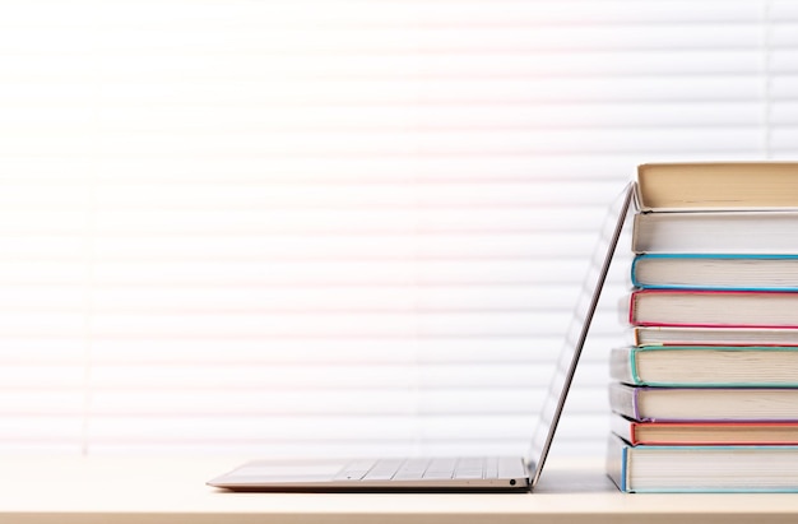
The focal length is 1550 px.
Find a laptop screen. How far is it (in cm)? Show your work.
Location: (579, 330)
Edges: (533, 483), (627, 185)
Apparent size = √((627 − 533)² + (483 − 185)²) = 312 px
Real size ≈ 19.3 cm
Distance = focal length × real size / apparent size = 1550 × 19.3 / 312 = 95.9 cm
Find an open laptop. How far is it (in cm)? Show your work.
Location: (453, 465)
Edges: (227, 488), (632, 194)
Apparent size = √((632 − 227)² + (488 − 194)²) = 500 px
Real size ≈ 29.3 cm
Distance = focal length × real size / apparent size = 1550 × 29.3 / 500 = 90.8 cm
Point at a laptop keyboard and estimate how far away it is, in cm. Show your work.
Location: (432, 469)
Edges: (335, 477), (524, 469)
Apparent size = √((524 − 335)² + (477 − 469)²) = 189 px
Real size ≈ 11.4 cm
Distance = focal length × real size / apparent size = 1550 × 11.4 / 189 = 93.5 cm
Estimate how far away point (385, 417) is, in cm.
115.5
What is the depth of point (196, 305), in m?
1.16
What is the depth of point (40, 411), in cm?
116.1
